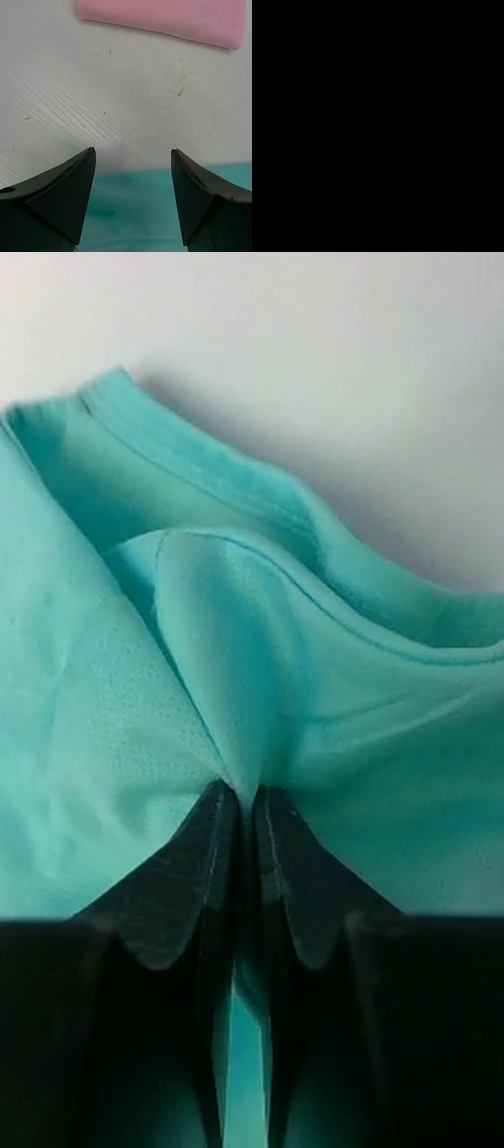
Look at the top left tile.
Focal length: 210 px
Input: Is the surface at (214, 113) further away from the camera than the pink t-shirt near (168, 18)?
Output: Yes
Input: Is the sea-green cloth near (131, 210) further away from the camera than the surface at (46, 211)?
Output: Yes
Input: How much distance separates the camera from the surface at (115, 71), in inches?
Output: 9.1 inches
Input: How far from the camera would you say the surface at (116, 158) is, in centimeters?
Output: 22.5 centimeters
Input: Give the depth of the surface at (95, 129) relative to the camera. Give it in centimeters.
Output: 22.1 centimeters
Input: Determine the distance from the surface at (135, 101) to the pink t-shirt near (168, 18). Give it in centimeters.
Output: 9.9 centimeters
